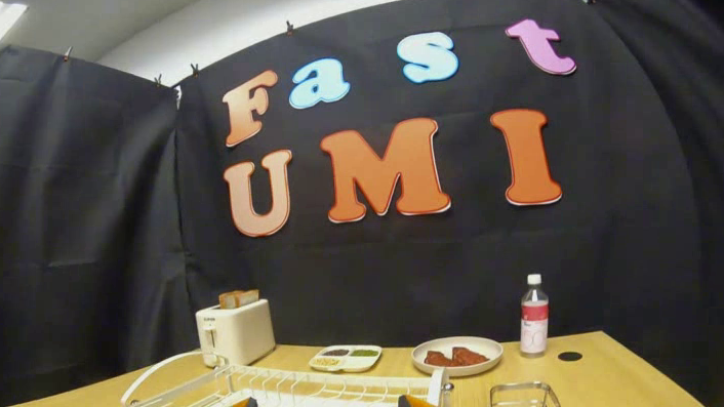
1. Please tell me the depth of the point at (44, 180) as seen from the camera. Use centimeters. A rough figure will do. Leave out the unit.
71
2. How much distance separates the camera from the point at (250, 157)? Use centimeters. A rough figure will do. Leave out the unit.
110
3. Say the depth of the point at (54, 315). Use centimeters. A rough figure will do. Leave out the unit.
64
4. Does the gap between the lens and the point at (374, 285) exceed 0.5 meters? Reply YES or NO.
YES
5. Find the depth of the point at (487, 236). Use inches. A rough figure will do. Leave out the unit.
32
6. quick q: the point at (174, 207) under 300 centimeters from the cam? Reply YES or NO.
YES
